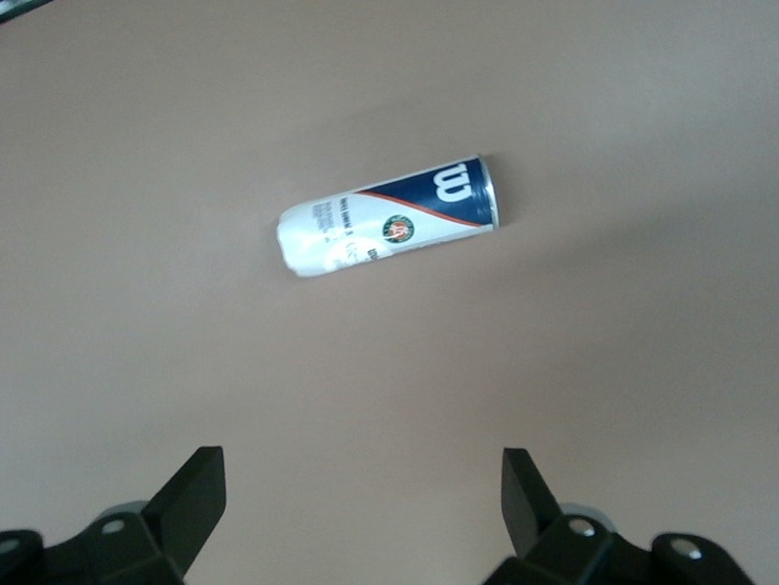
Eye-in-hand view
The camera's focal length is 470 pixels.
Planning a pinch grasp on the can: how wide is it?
6.8 centimetres.
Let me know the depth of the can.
43.2 centimetres.
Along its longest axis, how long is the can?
20.7 centimetres.
